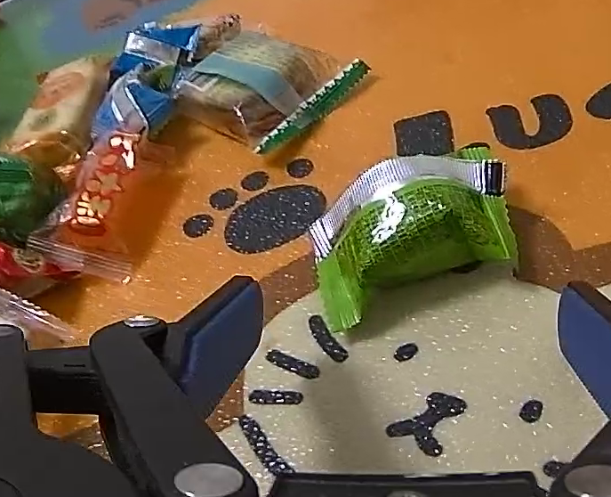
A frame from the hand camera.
The spot at pixel [45, 119] has a depth from the camera of 28.8 cm.
A string stretched from the spot at pixel [18, 80] to the spot at pixel [486, 221] would measure 35.8 cm.
Between the spot at pixel [507, 151] and the spot at pixel [405, 67], the distance is 7.9 cm.
